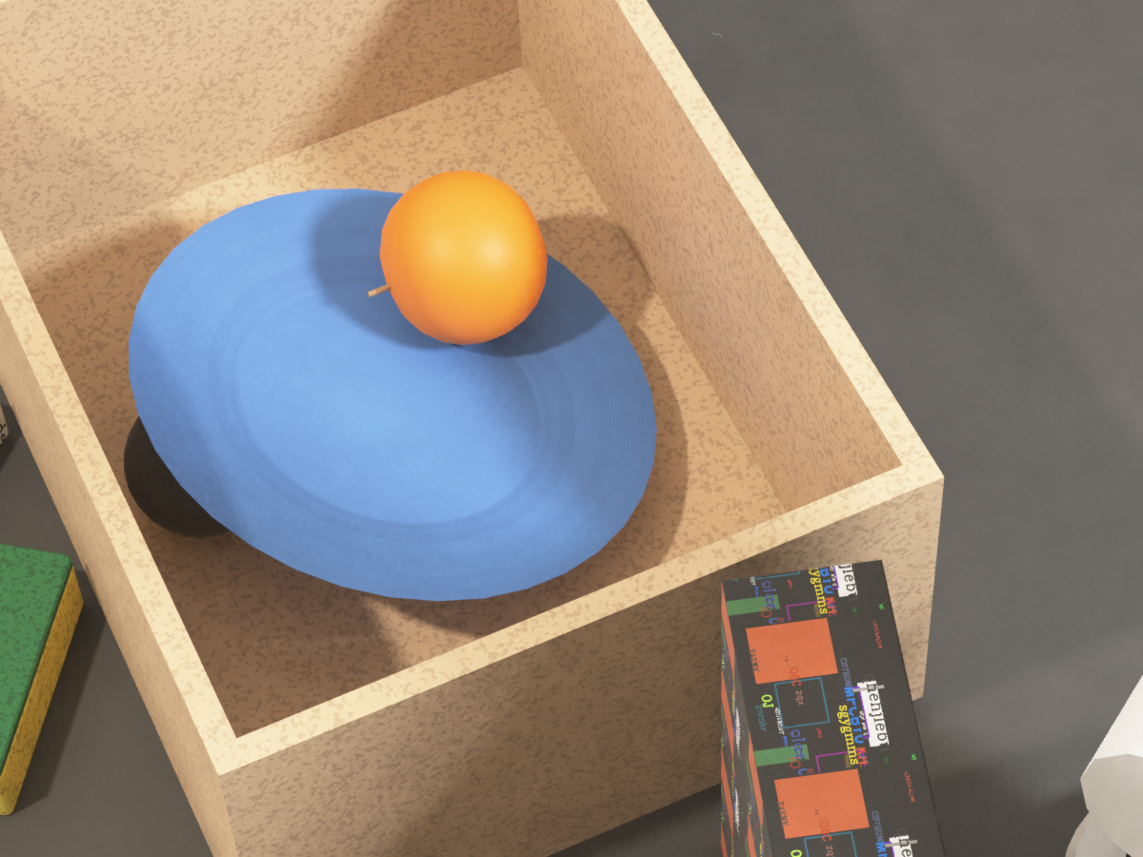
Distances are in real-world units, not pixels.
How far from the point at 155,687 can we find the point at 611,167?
1.136 feet

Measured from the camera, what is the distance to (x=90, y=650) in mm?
1535

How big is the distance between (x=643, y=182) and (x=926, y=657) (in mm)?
253

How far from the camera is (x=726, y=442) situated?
1.581 metres

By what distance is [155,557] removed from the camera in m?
1.557

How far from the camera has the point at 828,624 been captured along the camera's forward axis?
1.288 metres

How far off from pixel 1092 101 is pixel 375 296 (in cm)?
36.2

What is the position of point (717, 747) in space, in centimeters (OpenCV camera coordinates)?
(6.0, 13.1, 146.2)

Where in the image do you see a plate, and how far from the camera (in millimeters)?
(384,409), 1541 millimeters

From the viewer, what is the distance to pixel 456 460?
5.030ft

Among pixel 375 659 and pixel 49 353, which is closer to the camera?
pixel 49 353

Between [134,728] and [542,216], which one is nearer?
[134,728]

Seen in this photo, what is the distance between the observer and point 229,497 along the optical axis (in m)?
1.476

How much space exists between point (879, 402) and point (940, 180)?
29.8 cm

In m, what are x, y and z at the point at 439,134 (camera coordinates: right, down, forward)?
(-0.062, -0.139, 1.684)

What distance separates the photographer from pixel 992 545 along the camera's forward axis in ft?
5.083

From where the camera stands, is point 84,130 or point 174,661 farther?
point 84,130

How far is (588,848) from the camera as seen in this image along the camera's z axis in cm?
147.4
